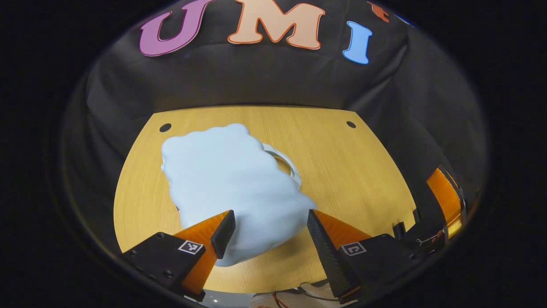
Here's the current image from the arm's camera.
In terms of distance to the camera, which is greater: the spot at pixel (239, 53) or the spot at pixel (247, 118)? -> the spot at pixel (247, 118)
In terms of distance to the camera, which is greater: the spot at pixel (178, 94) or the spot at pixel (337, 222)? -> the spot at pixel (178, 94)
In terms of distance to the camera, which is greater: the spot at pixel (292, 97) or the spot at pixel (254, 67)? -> the spot at pixel (292, 97)
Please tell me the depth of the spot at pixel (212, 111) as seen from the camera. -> ~0.542m
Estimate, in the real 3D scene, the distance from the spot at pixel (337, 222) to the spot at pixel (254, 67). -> ~0.534m
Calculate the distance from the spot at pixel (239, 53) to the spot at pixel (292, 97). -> ~0.307m
